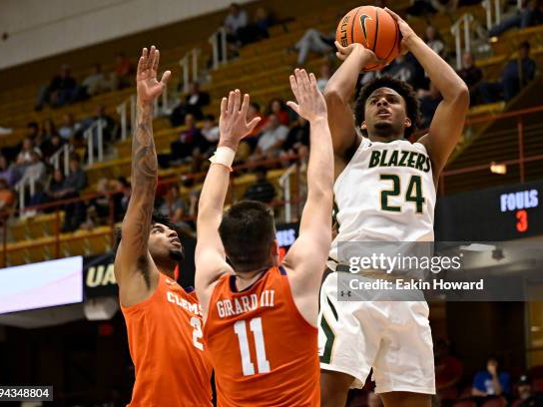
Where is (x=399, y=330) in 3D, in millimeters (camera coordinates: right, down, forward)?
(624, 619, 5436)

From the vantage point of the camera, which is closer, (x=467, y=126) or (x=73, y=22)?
(x=467, y=126)

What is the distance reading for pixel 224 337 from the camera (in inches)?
157

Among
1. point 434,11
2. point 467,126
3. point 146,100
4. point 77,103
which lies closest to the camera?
point 146,100

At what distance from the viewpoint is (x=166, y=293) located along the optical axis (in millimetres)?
5318

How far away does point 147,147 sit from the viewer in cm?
539

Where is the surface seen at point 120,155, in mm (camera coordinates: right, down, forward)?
(-2647, -847, 19605)

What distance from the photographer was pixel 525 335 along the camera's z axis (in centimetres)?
1520

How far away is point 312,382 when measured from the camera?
13.0 ft

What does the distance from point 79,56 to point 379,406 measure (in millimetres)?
14338

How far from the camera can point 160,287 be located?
5.31 meters

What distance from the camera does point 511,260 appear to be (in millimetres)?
11944

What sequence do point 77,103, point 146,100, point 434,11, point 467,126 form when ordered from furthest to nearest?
1. point 77,103
2. point 434,11
3. point 467,126
4. point 146,100

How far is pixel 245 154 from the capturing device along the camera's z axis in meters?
16.0

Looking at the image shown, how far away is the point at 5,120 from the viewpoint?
23.4 metres

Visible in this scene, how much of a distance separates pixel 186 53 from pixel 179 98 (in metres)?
1.97

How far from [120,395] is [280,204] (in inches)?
199

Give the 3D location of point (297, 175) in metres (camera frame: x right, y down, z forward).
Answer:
(0.31, -0.34, 13.26)

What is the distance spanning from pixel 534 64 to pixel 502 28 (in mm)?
1384

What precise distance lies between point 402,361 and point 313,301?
1592 millimetres

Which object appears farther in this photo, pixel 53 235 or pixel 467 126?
pixel 53 235

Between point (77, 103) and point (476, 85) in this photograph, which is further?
point (77, 103)

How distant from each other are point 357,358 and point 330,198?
1.52 meters
